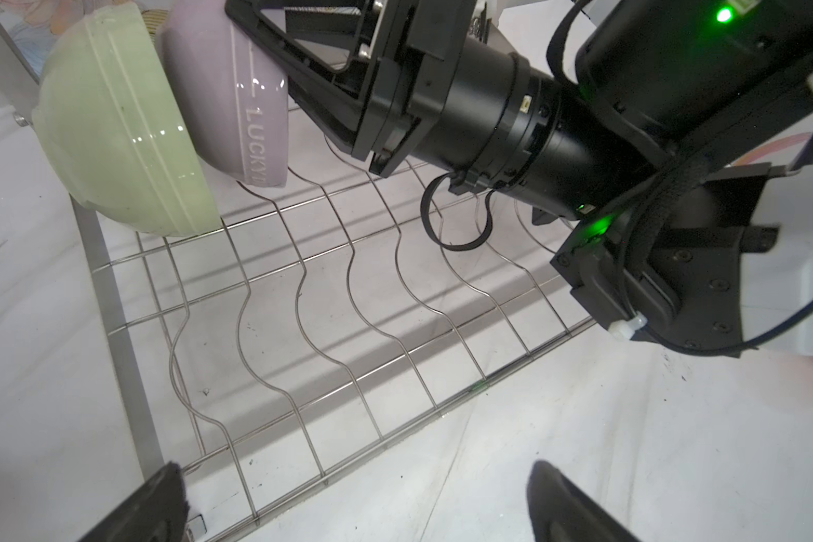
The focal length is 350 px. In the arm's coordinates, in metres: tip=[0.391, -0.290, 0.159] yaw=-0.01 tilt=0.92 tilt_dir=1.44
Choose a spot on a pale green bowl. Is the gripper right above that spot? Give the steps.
Pale green bowl: at (119, 131)
Where the gripper would land: (319, 472)
Gap right in the image: about -0.101 m
Gap up in the image: about 0.131 m
Image right, in the arm's axes = (cos(yaw), sin(yaw)) = (cos(-0.01), sin(-0.01)) = (1.000, -0.010)
Image up, in the arm's axes = (-sin(yaw), cos(yaw)) = (0.010, 1.000)
Move = gap right * image right + gap up * image up = -0.101 * (1.000, -0.010) + 0.131 * (0.010, 1.000) = (-0.100, 0.132) m
Target = tip + move = (0.391, -0.290) + (-0.100, 0.132) = (0.291, -0.158) m
Length of the move = sqrt((-0.100)^2 + 0.132^2) = 0.166 m
Lined up (within 0.02 m)? 0.166 >= 0.02, so no
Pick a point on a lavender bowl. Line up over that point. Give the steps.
Lavender bowl: at (232, 90)
Where the gripper would land: (319, 472)
Gap right in the image: about -0.058 m
Gap up in the image: about 0.164 m
Image right, in the arm's axes = (cos(yaw), sin(yaw)) = (cos(-0.01), sin(-0.01)) = (1.000, -0.010)
Image up, in the arm's axes = (-sin(yaw), cos(yaw)) = (0.010, 1.000)
Move = gap right * image right + gap up * image up = -0.058 * (1.000, -0.010) + 0.164 * (0.010, 1.000) = (-0.056, 0.165) m
Target = tip + move = (0.391, -0.290) + (-0.056, 0.165) = (0.335, -0.125) m
Length of the move = sqrt((-0.056)^2 + 0.165^2) = 0.174 m
Lined up before moving (within 0.02 m)? 0.174 >= 0.02, so no
